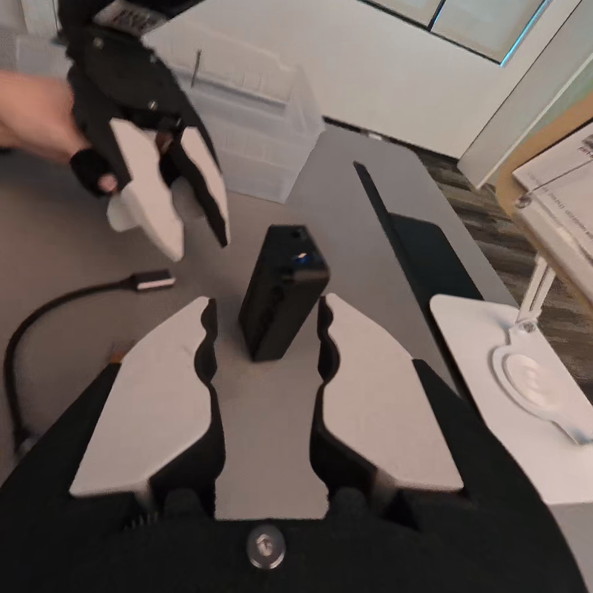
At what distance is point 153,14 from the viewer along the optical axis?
0.209 meters

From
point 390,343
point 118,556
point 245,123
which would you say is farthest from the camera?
point 245,123

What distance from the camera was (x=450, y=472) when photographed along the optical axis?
2.54 inches

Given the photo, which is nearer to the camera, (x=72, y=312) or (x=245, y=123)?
(x=72, y=312)

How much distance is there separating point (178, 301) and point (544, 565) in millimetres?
267

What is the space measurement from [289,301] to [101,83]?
0.176m

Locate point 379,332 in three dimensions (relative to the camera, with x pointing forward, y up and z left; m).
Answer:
(0.105, -0.012, -0.026)

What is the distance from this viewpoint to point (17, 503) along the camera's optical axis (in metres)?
0.053

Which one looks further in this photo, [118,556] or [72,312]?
[72,312]

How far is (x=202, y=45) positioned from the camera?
1.503 feet

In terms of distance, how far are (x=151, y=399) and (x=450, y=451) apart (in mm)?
68

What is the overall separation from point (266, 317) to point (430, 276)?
29.3 centimetres

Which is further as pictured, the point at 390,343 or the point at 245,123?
the point at 245,123

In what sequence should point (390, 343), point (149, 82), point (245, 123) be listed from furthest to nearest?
point (245, 123) → point (149, 82) → point (390, 343)

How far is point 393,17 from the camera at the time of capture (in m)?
2.446

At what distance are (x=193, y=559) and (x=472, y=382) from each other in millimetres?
351

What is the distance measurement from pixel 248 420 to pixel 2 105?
280 mm

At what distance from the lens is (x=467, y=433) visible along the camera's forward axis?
0.240 feet

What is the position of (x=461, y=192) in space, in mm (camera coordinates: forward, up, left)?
(2944, 851, -1364)

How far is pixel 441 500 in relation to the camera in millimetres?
60

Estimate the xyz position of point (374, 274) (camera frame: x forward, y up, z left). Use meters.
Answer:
(0.406, 0.023, -0.092)

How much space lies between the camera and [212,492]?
19.0 centimetres

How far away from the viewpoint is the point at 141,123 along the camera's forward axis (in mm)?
234
